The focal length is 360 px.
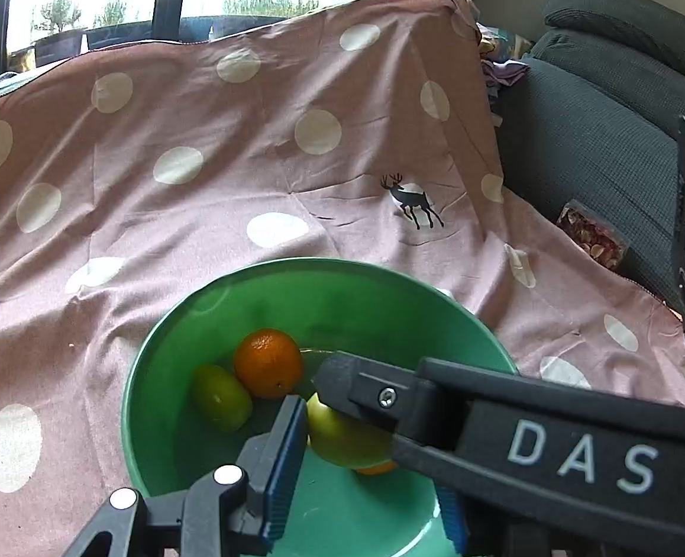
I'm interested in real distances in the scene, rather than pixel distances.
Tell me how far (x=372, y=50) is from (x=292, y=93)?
144 mm

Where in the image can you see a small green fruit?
(221, 396)

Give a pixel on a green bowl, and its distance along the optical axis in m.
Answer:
(359,308), 0.257 m

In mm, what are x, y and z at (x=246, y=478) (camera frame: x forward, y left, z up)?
(76, 24, -47)

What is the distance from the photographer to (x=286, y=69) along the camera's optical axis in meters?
0.503

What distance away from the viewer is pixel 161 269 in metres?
0.318

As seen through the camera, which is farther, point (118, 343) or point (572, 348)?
point (572, 348)

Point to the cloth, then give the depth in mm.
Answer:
[192, 178], 426 mm

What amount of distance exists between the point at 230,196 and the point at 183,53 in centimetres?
28.8

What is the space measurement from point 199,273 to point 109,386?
14.9 centimetres

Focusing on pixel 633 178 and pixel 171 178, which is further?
pixel 633 178

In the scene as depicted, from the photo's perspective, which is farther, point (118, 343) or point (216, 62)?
point (216, 62)

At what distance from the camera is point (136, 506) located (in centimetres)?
6.2

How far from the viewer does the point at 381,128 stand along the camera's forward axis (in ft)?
1.625

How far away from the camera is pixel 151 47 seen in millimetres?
431

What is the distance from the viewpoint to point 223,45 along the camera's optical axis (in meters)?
0.480

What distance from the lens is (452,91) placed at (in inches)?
20.42

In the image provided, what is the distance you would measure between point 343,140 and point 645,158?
544mm

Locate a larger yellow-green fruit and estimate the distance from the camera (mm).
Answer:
(341, 444), 116 mm

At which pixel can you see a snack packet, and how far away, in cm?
[595, 237], 45.6 cm

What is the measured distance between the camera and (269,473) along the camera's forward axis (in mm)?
78

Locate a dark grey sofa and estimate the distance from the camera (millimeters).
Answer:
(607, 136), 513 millimeters

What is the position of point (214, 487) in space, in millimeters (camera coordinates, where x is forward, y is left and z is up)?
(71, 31, -48)
